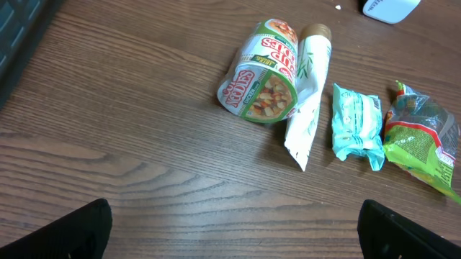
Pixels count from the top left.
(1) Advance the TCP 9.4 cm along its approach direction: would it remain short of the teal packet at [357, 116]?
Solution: Yes.
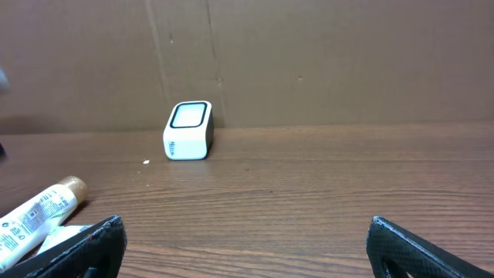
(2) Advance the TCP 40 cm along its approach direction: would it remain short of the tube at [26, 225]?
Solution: No.
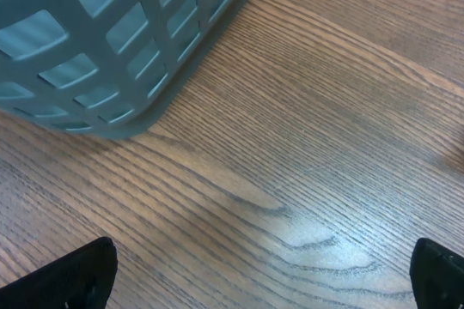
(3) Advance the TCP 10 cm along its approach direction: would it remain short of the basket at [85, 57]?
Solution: No.
